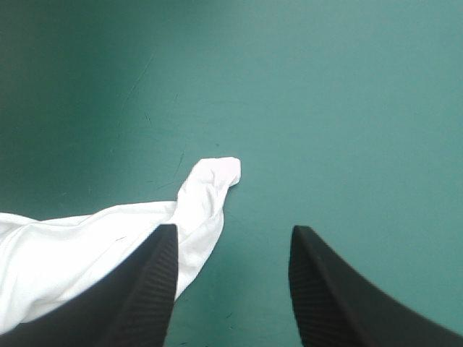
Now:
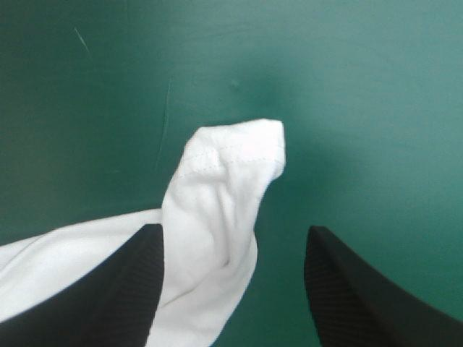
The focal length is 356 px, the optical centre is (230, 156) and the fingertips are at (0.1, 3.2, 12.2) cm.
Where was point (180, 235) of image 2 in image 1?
[186, 208]
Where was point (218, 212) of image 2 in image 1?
[207, 196]
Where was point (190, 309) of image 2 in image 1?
[186, 248]
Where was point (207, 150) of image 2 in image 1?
[204, 168]
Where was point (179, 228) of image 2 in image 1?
[186, 205]
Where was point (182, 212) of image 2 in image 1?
[189, 197]
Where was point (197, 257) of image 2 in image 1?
[195, 220]
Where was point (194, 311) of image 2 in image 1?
[188, 250]
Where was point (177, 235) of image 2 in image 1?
[185, 208]
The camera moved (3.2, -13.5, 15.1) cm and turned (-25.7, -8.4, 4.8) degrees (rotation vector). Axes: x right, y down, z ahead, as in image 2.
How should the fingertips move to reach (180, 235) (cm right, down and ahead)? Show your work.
Match in image 1: (186, 208)
Lens distortion: small
Without the rotation = (186, 208) rotated by (25.7, 8.4, -4.8) degrees = (236, 46)
Disparity in y = 46 - 235 = -189 px
Pixels from centre = 46 - 156 = -110 px
Depth = (focal length · move down - pixels from centre · move ahead) / disparity = (356 · (-13.5) - (-110) · 15.1) / (-189) = (-4806 - (-1661)) / (-189) = -3145 / (-189) = 16.6 cm
Right of the camera = (x - centre x) · depth / focal length = (180 - 230) · 16.6 / 356 = -2.3 cm
Down from the camera = (y - centre y) · depth / focal length = (235 - 156) · 16.6 / 356 = 3.7 cm
Offset = (right, down, depth) - fingertips = (-2.3, 3.7, 16.6) - (0.1, 3.2, 12.2) = (-2.4, 0.5, 4.4) cm
Between the fingers? no
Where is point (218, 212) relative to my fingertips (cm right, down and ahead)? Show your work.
Match in image 1: (207, 196)
Lens distortion: small
Without the rotation = (207, 196) rotated by (25.7, 8.4, -4.8) degrees = (257, 31)
Disparity in y = 31 - 212 = -181 px
Pixels from centre = 31 - 156 = -125 px
Depth = (focal length · move down - pixels from centre · move ahead) / disparity = (356 · (-13.5) - (-125) · 15.1) / (-181) = (-4806 - (-1887.5)) / (-181) = -2918.5 / (-181) = 16.1 cm
Right of the camera = (x - centre x) · depth / focal length = (218 - 230) · 16.1 / 356 = -0.5 cm
Down from the camera = (y - centre y) · depth / focal length = (212 - 156) · 16.1 / 356 = 2.5 cm
Offset = (right, down, depth) - fingertips = (-0.5, 2.5, 16.1) - (0.1, 3.2, 12.2) = (-0.6, -0.7, 3.9) cm
Between the fingers? no
